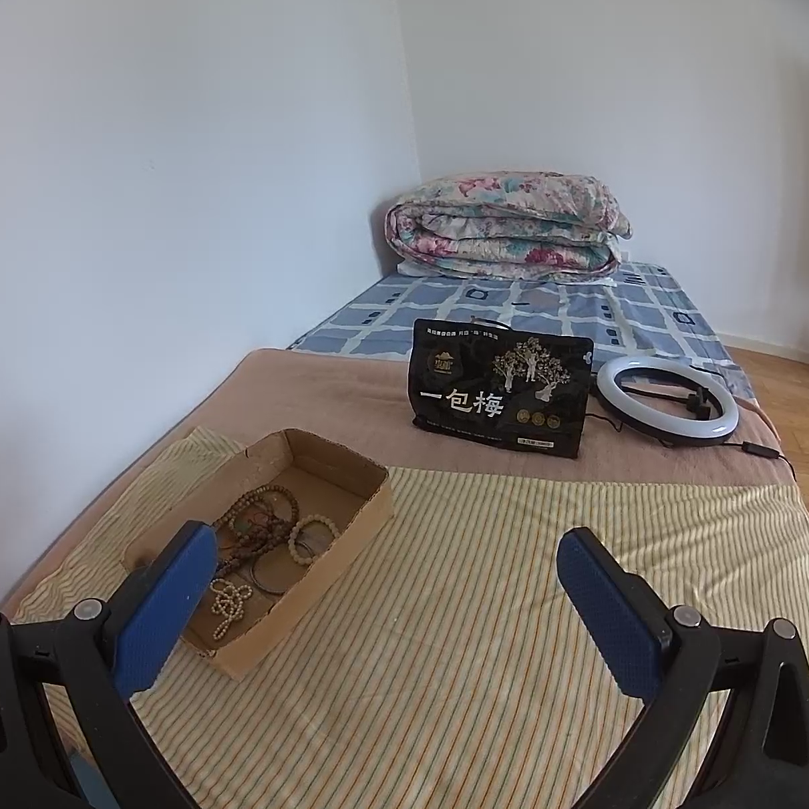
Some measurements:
The real-world width of the black snack bag is close to 0.149m.
Relative to the camera, the striped cloth sits at a depth of 0.280m.
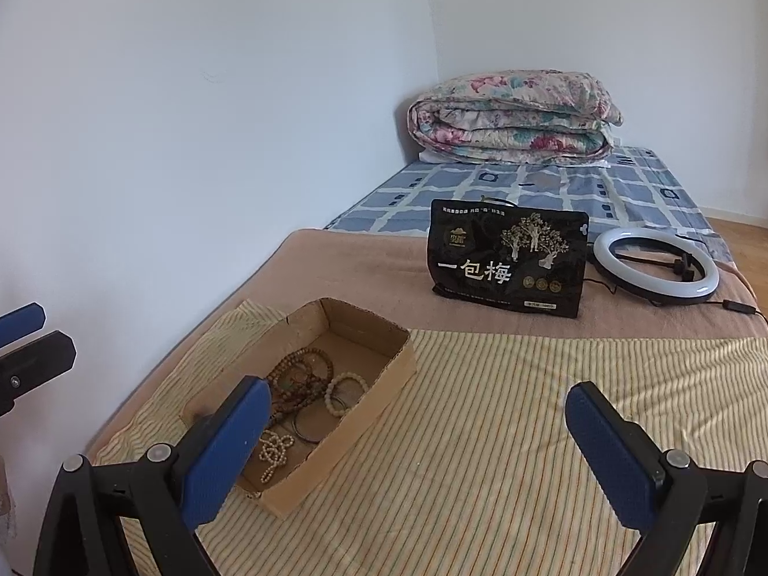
Relative to the camera, the striped cloth sits at a depth of 0.277m.
